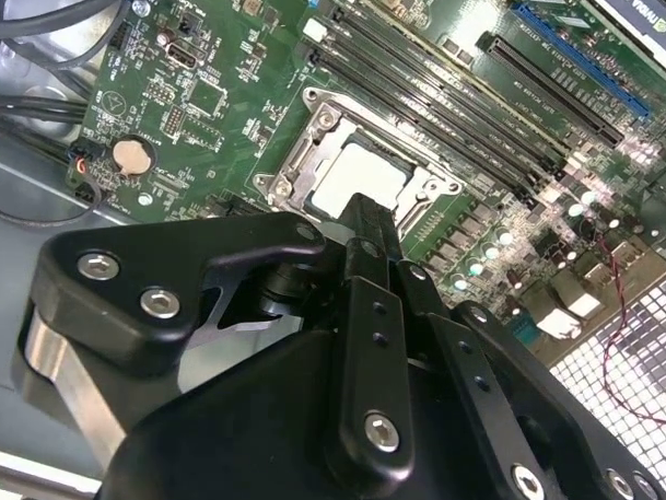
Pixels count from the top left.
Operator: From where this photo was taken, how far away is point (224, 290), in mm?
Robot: It's about 93 millimeters away.
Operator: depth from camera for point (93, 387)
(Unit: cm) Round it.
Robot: Approximately 7 centimeters.
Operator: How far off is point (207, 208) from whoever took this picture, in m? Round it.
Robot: It's about 0.26 meters away.
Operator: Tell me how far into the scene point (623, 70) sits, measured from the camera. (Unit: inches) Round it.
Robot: 7 inches.
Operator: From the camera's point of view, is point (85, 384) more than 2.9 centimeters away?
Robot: Yes.
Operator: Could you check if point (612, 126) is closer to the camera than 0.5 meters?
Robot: Yes.
